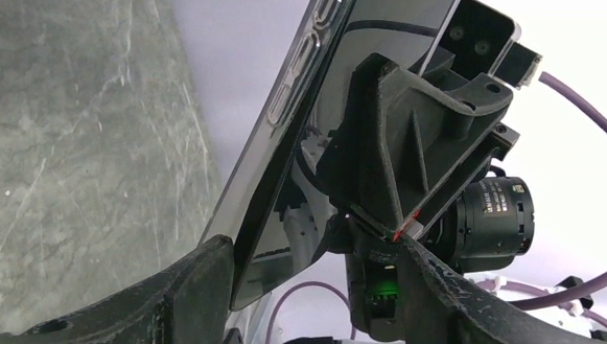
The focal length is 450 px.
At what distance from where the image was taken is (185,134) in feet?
1.985

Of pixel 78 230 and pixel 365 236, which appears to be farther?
pixel 78 230

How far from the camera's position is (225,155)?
727 millimetres

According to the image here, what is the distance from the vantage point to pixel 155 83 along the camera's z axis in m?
0.553

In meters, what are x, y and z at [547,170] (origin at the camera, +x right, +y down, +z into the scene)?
(0.402, -0.002, 0.711)

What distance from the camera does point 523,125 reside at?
0.697 meters

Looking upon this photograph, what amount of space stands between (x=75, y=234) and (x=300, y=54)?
1.022ft

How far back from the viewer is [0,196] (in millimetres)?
304

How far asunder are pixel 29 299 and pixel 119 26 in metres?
0.307

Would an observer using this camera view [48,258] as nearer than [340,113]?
No

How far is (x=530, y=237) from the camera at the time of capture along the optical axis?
28.3 cm

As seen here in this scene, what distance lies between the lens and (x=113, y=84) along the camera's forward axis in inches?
18.22

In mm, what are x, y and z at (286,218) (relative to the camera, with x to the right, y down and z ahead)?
(-6, 17, 164)

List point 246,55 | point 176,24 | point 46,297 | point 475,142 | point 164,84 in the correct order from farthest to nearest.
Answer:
1. point 246,55
2. point 176,24
3. point 164,84
4. point 46,297
5. point 475,142

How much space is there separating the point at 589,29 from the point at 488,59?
52.0 cm

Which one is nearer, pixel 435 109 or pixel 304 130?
pixel 304 130

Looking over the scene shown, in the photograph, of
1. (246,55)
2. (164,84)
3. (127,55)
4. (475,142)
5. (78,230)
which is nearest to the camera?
(475,142)

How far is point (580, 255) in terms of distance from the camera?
0.746 m

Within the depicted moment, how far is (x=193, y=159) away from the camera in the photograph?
24.14 inches

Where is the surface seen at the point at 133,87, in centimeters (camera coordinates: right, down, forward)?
(-18.2, -9.0, 50.1)

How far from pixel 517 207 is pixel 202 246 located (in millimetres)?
228

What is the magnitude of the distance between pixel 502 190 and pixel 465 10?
116 millimetres

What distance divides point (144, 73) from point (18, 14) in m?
0.178
